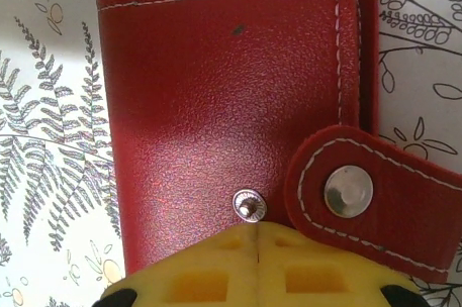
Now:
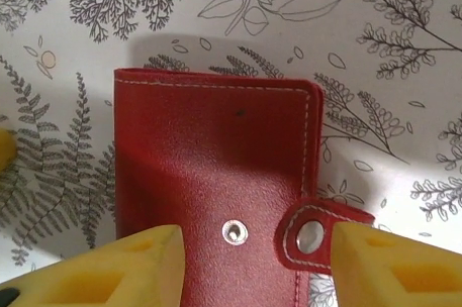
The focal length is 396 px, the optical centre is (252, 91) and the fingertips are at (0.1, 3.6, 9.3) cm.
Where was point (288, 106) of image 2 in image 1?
[308, 11]
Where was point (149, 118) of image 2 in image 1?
[131, 51]
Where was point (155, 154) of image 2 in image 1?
[143, 100]
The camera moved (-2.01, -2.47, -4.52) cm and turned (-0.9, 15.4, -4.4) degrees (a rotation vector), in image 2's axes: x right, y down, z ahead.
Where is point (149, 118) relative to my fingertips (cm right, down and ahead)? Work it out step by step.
Same point in image 1: (131, 51)
Lens distortion: small
With the camera's turn undone = (131, 51) rotated by (0.9, -15.4, 4.4) degrees = (5, 24)
Disparity in x = 5 - 149 = -144 px
Pixels from centre = 5 - 252 = -247 px
Depth = (focal length * move right - pixels from centre * move ahead) / disparity = (396 * (-2.01) - (-247) * (-4.52)) / (-144) = (-795.96 - 1116.44) / (-144) = -1912.4 / (-144) = 13.3 cm
Right of the camera = (x - centre x) * depth / focal length = (149 - 252) * 13.3 / 396 = -3.5 cm
Down from the camera = (y - centre y) * depth / focal length = (118 - 91) * 13.3 / 396 = 0.9 cm
From the fingertips = (right, down, depth) - fingertips = (-3.5, 0.9, 13.3) - (0.1, 3.6, 9.3) = (-3.6, -2.7, 4.0) cm
If I closed now, would that point be between the fingertips? no
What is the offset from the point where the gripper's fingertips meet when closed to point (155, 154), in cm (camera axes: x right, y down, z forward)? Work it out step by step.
Same point in image 1: (143, 100)
Lens distortion: small
With the camera's turn undone = (143, 100) rotated by (0.9, -15.4, 4.4) degrees = (16, 81)
Disparity in x = 16 - 155 = -139 px
Pixels from centre = 16 - 252 = -236 px
Depth = (focal length * move right - pixels from centre * move ahead) / disparity = (396 * (-2.01) - (-236) * (-4.52)) / (-139) = (-795.96 - 1066.72) / (-139) = -1862.68 / (-139) = 13.4 cm
Right of the camera = (x - centre x) * depth / focal length = (155 - 252) * 13.4 / 396 = -3.3 cm
Down from the camera = (y - centre y) * depth / focal length = (154 - 91) * 13.4 / 396 = 2.1 cm
From the fingertips = (right, down, depth) - fingertips = (-3.3, 2.1, 13.4) - (0.1, 3.6, 9.3) = (-3.4, -1.5, 4.1) cm
If I closed now, would that point be between the fingertips? no
